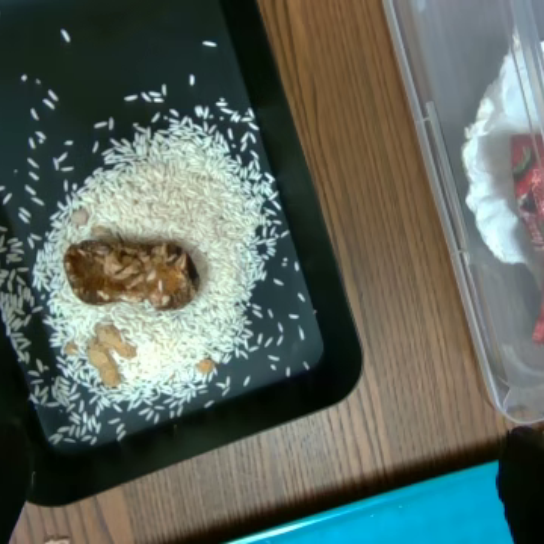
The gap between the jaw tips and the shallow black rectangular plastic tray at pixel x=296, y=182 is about 7.7 inches.
